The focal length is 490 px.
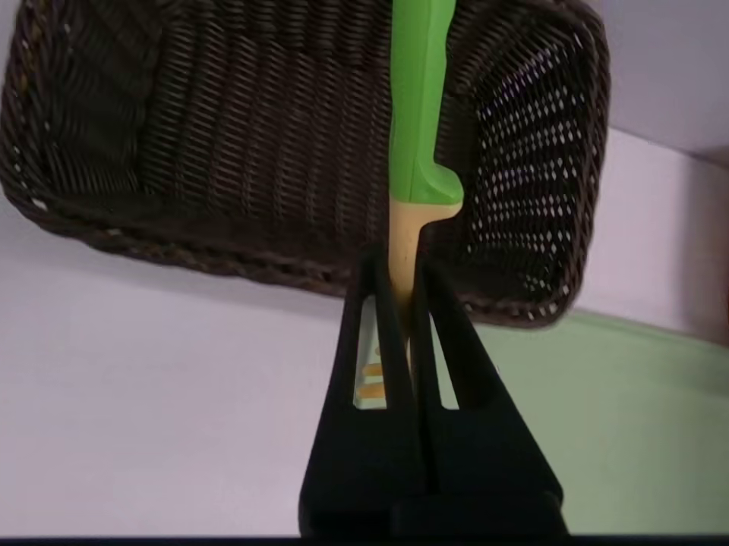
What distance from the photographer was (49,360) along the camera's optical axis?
28.9 centimetres

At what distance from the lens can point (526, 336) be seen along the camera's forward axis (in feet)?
1.240

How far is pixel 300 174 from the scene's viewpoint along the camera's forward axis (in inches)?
13.00

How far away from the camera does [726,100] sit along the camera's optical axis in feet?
1.178

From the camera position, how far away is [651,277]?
1.385 feet

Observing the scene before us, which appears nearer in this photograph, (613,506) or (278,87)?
(278,87)

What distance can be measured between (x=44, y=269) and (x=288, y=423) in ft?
0.590

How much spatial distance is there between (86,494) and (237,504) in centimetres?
9.0

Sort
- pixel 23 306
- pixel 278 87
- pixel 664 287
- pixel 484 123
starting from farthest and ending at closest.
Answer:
1. pixel 664 287
2. pixel 484 123
3. pixel 278 87
4. pixel 23 306

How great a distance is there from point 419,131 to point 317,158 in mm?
238

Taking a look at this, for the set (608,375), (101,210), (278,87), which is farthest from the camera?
(608,375)

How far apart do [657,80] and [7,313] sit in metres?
0.456

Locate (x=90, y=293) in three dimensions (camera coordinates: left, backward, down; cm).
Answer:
(17.0, -29.9, 1.3)

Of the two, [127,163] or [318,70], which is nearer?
[127,163]

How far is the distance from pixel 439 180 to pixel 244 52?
27.0 cm

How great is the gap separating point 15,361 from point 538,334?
35.5cm

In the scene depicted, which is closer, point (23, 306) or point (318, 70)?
point (23, 306)

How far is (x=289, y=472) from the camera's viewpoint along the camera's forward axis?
32.0 cm

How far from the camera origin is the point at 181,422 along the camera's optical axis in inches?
12.01

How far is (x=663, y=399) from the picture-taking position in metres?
0.406

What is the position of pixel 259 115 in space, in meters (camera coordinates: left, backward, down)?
(0.071, -0.327, -0.106)

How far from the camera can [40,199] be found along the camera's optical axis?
0.207 meters

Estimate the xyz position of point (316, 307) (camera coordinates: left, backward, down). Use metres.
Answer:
(0.033, -0.338, 0.024)
